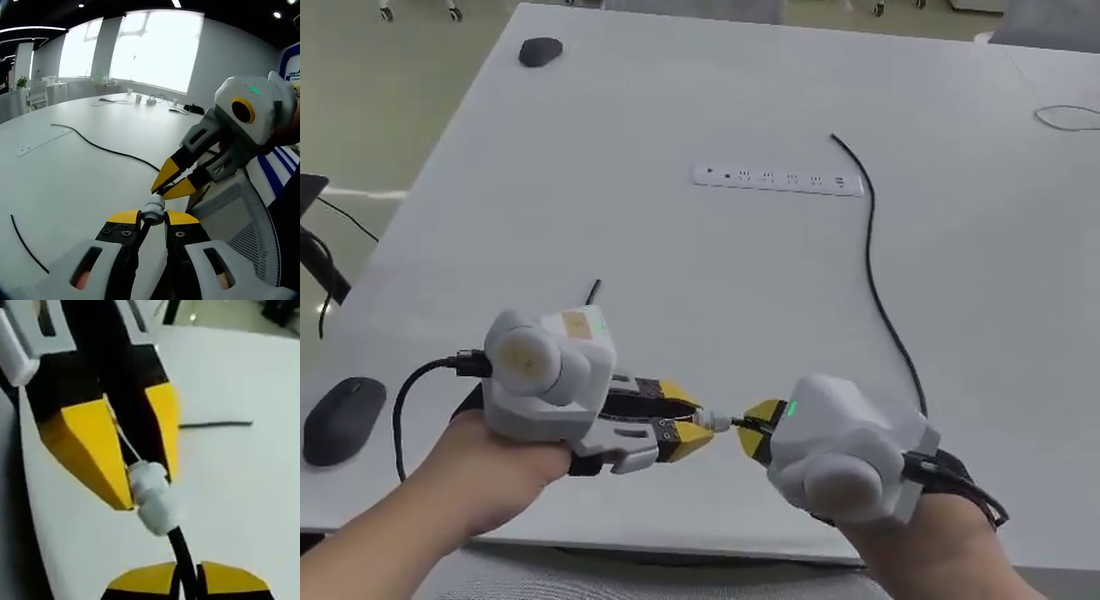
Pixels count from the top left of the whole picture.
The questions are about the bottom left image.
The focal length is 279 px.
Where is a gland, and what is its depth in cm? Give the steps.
Location: (154, 496)
Endpoints: (147, 462), (165, 534)
Size in pixels = √((165 − 147)² + (534 − 462)²) = 74 px
Real size ≈ 3.0 cm
Depth = focal length × real size ÷ size in pixels = 279 × 3.0 ÷ 74 = 11.3 cm
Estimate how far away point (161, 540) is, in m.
0.27
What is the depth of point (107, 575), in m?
0.23
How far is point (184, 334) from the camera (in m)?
0.62
